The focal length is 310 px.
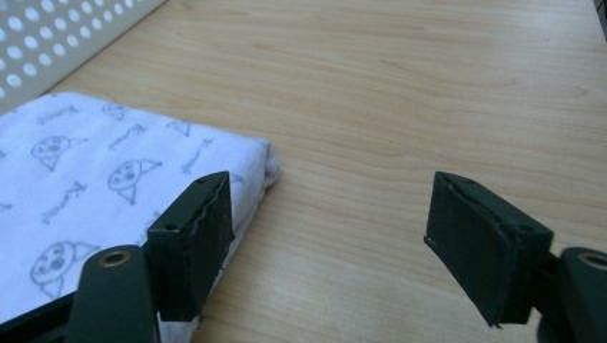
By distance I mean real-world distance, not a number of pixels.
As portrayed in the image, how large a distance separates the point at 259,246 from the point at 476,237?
0.113m

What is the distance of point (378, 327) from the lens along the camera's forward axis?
136mm

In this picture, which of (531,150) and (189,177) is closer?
(189,177)

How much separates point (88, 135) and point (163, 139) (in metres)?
0.052

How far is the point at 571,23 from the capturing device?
10.16 inches

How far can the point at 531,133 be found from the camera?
192mm

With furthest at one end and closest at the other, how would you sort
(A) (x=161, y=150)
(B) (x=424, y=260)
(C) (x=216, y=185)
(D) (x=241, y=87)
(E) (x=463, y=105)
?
(D) (x=241, y=87) > (E) (x=463, y=105) > (A) (x=161, y=150) > (B) (x=424, y=260) > (C) (x=216, y=185)

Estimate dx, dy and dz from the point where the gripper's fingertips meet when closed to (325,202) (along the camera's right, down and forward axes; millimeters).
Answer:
(4, 11, 65)

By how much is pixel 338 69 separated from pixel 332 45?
0.120ft

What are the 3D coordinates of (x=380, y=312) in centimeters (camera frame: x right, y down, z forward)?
(3.5, 6.4, 13.9)

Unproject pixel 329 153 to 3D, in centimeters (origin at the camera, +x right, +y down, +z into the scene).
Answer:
(1.7, -1.1, 19.9)

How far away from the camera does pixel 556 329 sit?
6.1cm

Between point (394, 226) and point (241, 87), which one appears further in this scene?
point (241, 87)

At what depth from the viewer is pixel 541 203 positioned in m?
0.163

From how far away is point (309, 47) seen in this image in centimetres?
27.3

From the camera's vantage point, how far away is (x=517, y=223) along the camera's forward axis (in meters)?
0.067

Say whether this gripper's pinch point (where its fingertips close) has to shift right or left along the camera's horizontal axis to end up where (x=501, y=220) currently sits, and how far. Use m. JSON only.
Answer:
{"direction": "right", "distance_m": 0.035}

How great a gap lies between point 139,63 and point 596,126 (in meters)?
0.352

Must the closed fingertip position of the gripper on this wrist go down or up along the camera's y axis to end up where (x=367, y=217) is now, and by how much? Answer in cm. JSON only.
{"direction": "down", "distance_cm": 1.9}

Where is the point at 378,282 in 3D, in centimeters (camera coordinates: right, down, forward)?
(3.6, 5.3, 14.8)

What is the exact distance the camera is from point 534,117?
0.200 m

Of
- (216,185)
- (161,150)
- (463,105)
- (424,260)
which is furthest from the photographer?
(463,105)

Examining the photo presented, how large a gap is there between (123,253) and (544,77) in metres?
0.276

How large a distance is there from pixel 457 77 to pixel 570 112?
73mm

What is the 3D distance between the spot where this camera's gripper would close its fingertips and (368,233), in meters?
0.063

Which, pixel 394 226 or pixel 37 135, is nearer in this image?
pixel 394 226

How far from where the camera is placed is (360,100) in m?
0.226
